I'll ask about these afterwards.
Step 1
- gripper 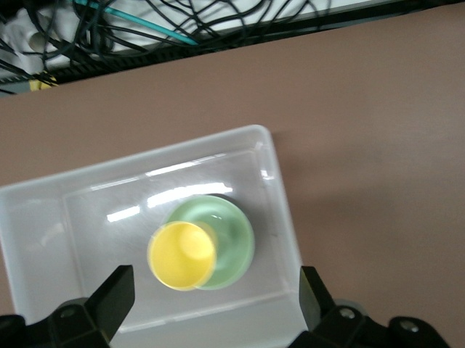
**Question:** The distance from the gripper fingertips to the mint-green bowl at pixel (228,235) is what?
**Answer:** 24.1cm

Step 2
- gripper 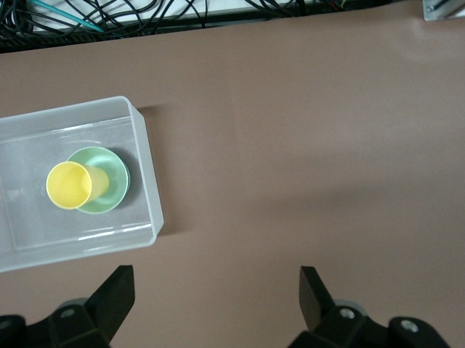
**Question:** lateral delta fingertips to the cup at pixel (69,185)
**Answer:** 28.1cm left

